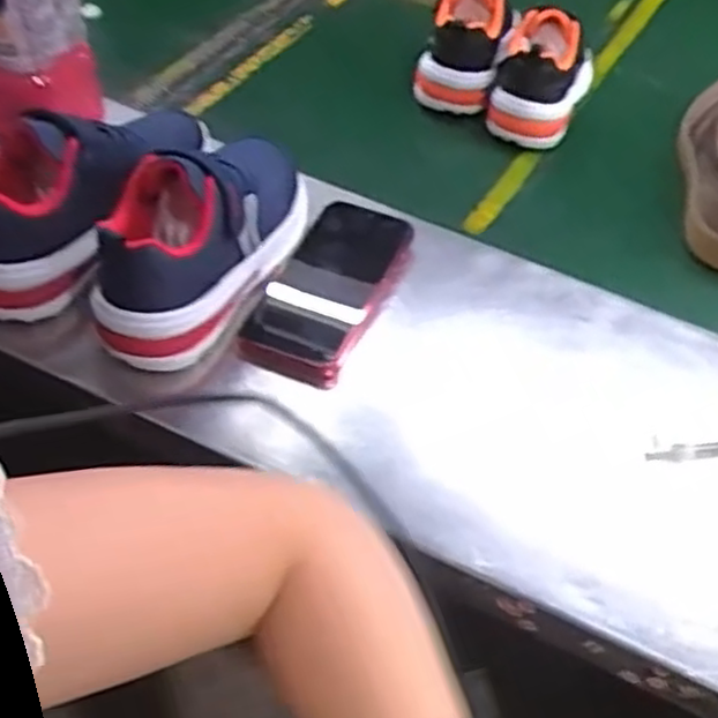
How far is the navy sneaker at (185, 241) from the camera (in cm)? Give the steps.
Opposite edges: (274, 144), (102, 344)
Real size across the view ≈ 17.9 cm
Size in the image = √((274 - 102)² + (344 - 144)²) = 264 px
Focal length ≈ 830 px
Depth = focal length × real size / size in the image = 830 × 17.9 / 264 = 56.3 cm
